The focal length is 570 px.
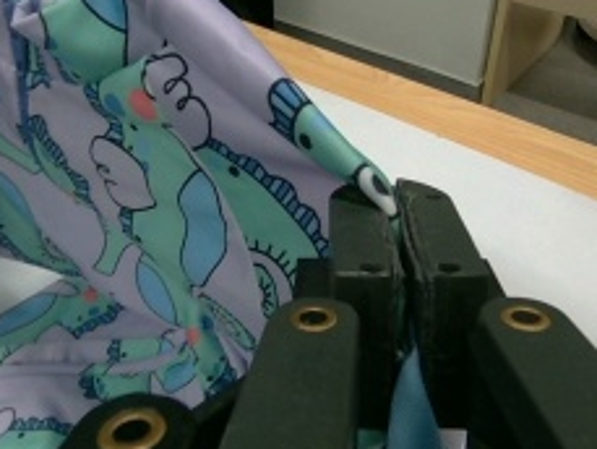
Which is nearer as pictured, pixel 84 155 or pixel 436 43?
pixel 84 155

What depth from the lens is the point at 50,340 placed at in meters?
0.318

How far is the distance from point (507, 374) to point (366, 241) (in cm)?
3.4

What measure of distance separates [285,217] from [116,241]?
102 millimetres

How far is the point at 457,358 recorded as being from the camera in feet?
0.265

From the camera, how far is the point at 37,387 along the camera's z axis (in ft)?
0.973

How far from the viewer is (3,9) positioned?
7.18 inches

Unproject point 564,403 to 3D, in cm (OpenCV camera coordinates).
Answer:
(2.6, 1.8, 5.5)

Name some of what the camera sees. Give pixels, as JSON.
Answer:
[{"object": "cloth", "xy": [110, 142]}]

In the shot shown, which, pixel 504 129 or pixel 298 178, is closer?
pixel 298 178

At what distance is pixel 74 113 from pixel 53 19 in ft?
0.110

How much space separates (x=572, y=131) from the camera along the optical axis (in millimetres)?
1462

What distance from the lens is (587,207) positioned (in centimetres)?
37.7

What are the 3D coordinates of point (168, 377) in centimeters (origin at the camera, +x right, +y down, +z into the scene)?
(-6.5, 7.6, 29.4)

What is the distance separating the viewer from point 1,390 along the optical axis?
0.297 meters

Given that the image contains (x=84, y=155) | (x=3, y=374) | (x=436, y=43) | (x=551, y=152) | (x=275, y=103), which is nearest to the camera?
(x=275, y=103)

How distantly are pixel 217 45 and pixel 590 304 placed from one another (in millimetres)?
283

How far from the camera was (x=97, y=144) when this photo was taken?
191 mm
